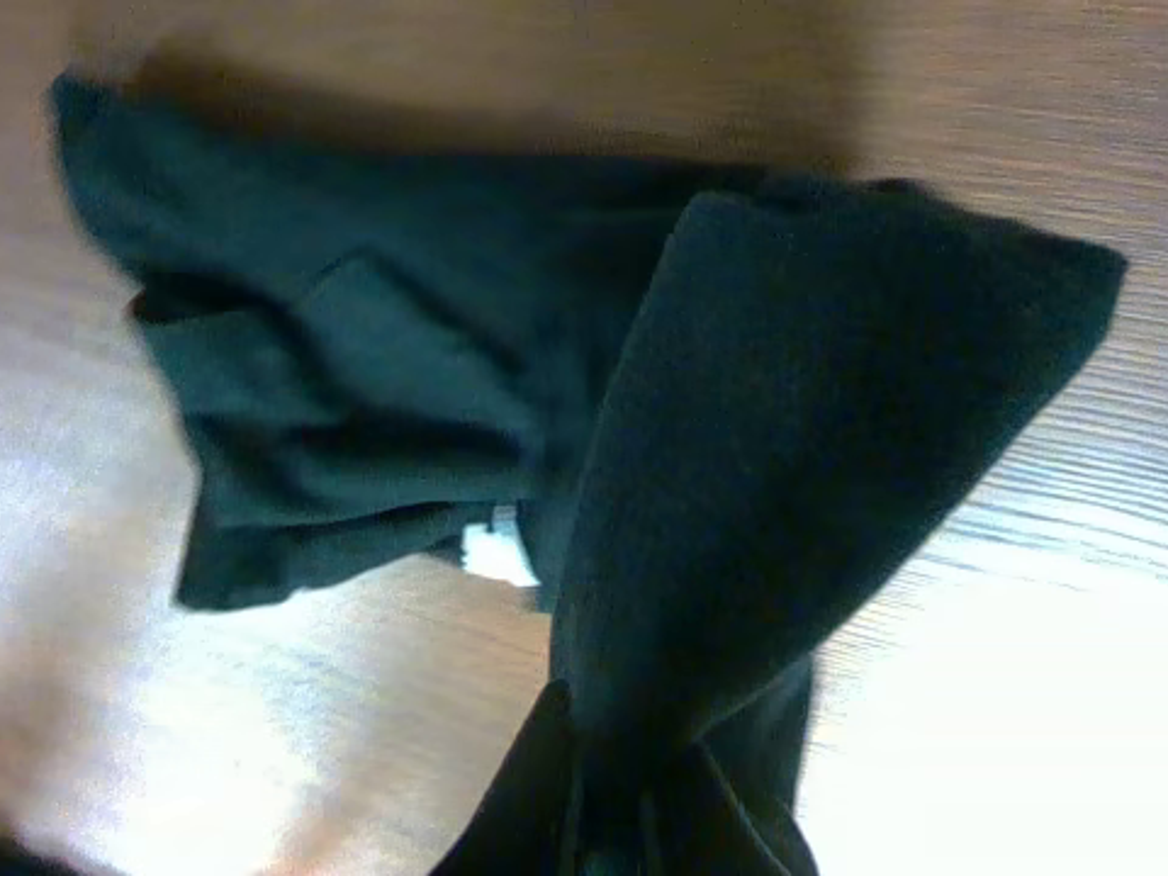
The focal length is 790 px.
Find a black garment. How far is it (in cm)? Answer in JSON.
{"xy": [383, 307], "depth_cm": 23.2}
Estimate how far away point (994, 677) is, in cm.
22.3
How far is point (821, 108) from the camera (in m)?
0.187
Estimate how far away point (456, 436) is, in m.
0.239
